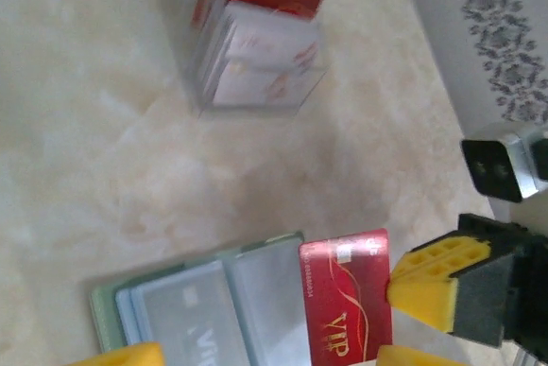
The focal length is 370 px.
1. The red card @ x=345, y=270: how wide, in centimetres? Answer in a sentence.
The red card @ x=345, y=270 is approximately 4.8 centimetres in width.
